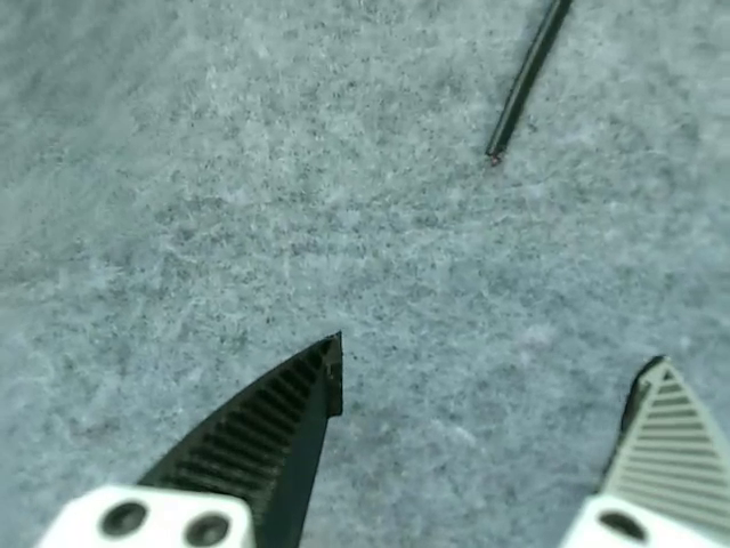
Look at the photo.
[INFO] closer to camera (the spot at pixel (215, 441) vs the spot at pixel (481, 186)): The spot at pixel (215, 441)
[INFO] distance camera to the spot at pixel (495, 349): 13 cm
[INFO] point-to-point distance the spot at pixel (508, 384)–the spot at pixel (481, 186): 5 cm
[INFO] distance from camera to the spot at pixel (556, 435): 12 cm
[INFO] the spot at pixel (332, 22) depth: 13 cm
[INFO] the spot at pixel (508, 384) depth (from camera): 12 cm
